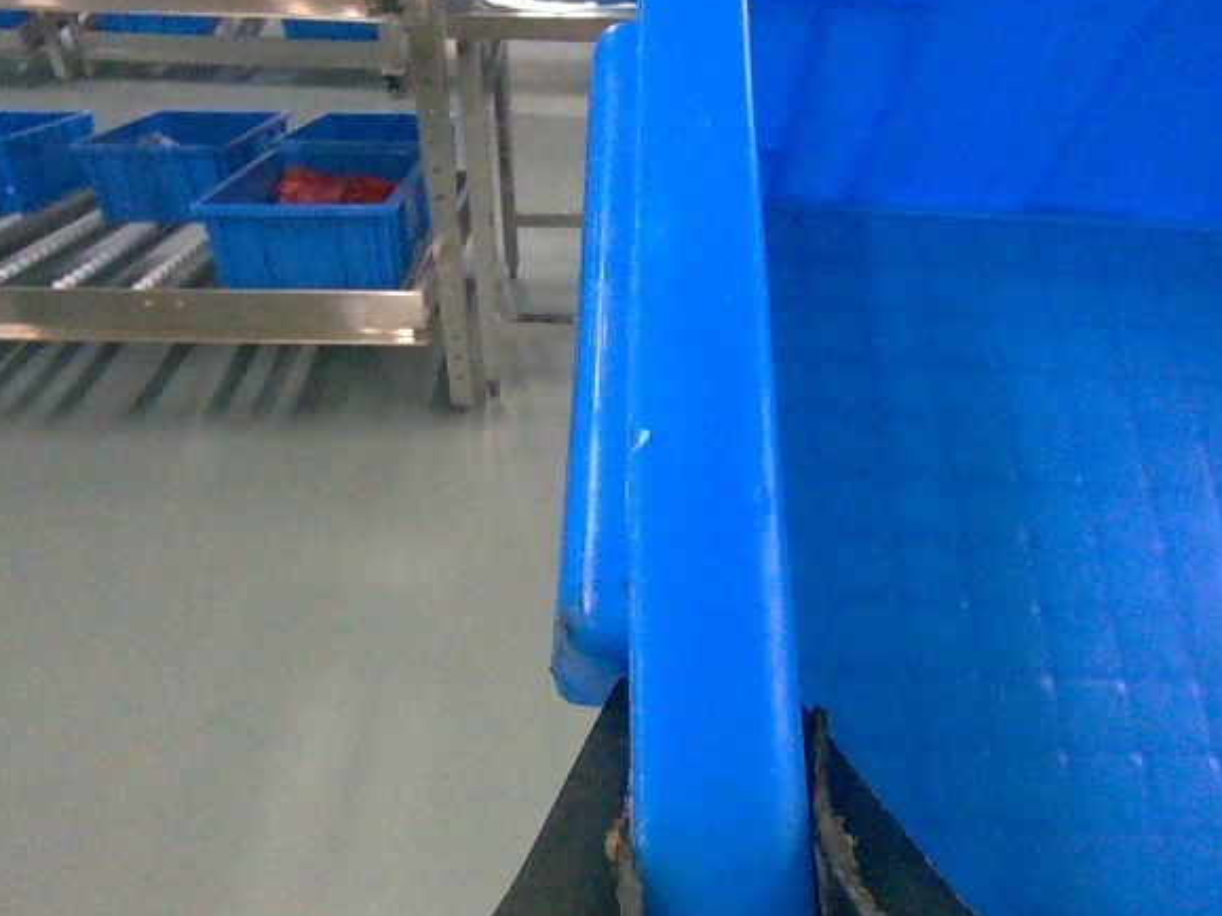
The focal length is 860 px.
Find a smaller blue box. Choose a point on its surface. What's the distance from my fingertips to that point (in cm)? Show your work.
Where the fingertips would meet: at (695, 710), depth: about 10.0 cm
Smaller blue box: at (271, 245), depth: about 141.9 cm
Ahead = object depth - fingertip depth = 141.9 - 10.0 = 131.9 cm
Right of the fingertips: about -59.1 cm
Down from the fingertips: about -47.6 cm
Straight-line distance = sqrt(ahead^2 + right^2 + down^2) = sqrt(131.9^2 + (-59.1)^2 + (-47.6)^2) = 152.2 cm
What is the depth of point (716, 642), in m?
0.079
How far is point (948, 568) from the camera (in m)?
0.256
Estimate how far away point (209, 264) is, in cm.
157.8
